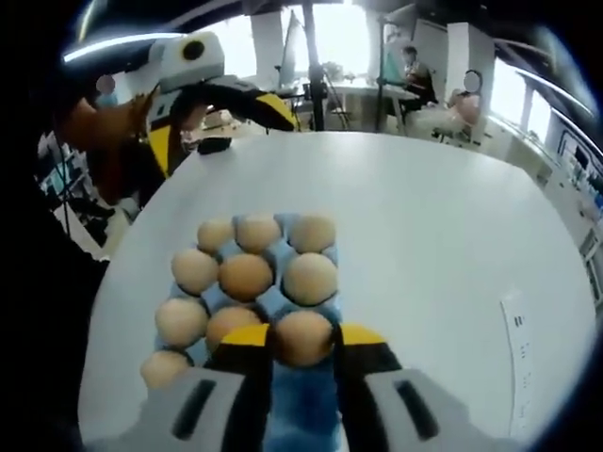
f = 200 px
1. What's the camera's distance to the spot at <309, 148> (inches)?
15.5 in
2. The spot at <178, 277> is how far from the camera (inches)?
5.5 in
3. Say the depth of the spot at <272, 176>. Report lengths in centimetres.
31.8 cm
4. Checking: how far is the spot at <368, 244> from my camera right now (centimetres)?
20.9 cm
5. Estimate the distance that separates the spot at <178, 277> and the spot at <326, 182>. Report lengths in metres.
0.240 m
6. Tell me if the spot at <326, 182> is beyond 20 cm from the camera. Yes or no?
Yes
